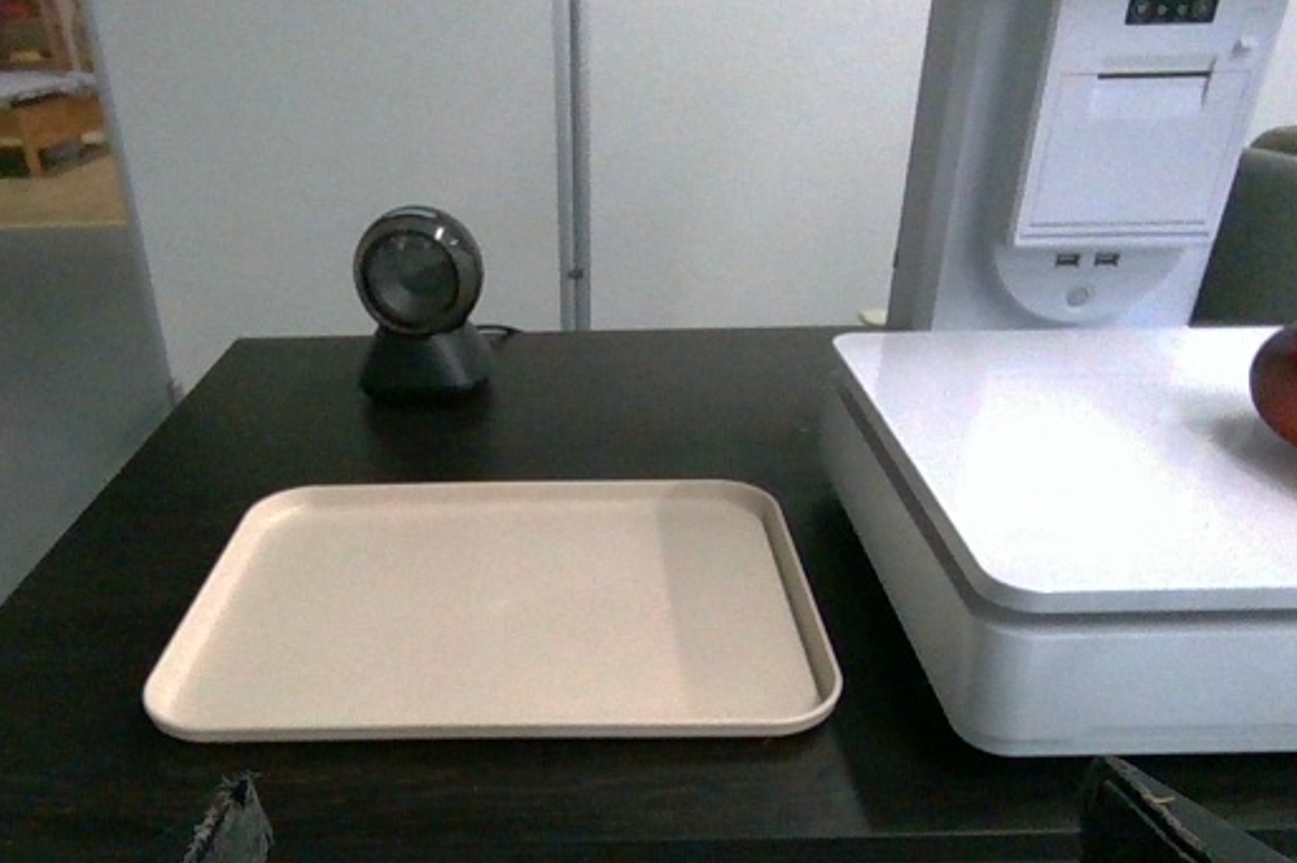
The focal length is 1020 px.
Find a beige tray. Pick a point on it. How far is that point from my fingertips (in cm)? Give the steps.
Where the fingertips would meet: pixel (666, 794), depth ≈ 10.0 cm
Beige tray: pixel (364, 611), depth ≈ 51.2 cm
Ahead = object depth - fingertip depth = 51.2 - 10.0 = 41.2 cm
Right of the fingertips ≈ -11.7 cm
Down from the fingertips ≈ 0.1 cm
Total distance = sqrt(ahead^2 + right^2 + down^2) = sqrt(41.2^2 + (-11.7)^2 + 0.1^2) = 42.8 cm
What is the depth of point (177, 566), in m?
0.557
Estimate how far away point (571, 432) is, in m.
0.697
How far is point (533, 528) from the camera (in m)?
0.579
